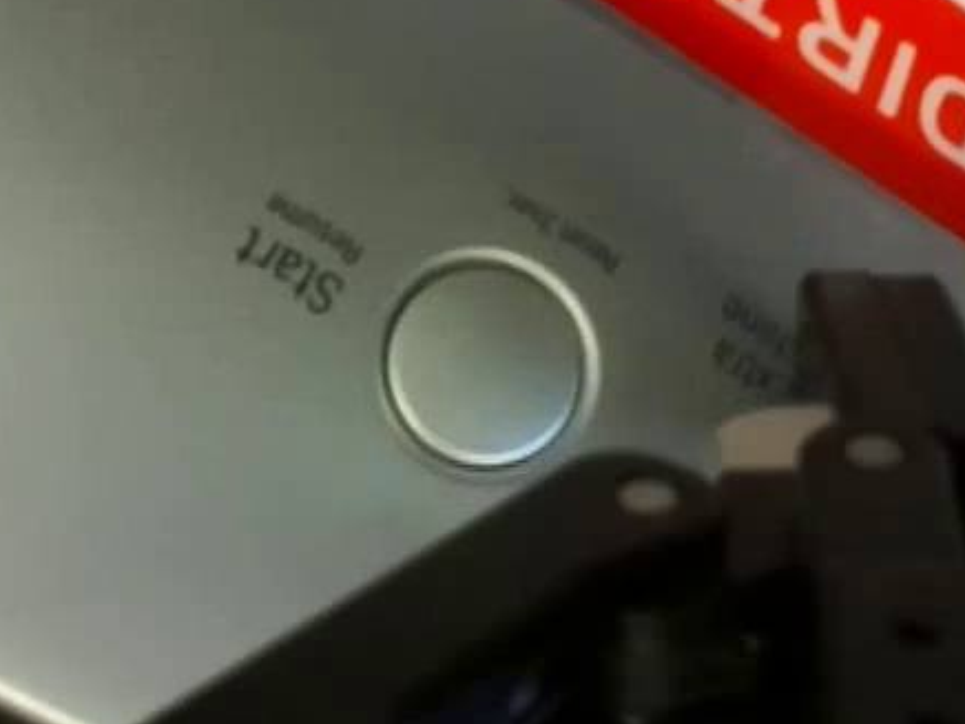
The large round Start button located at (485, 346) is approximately 2.1 cm in width.
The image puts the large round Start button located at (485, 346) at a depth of 16.5 cm.
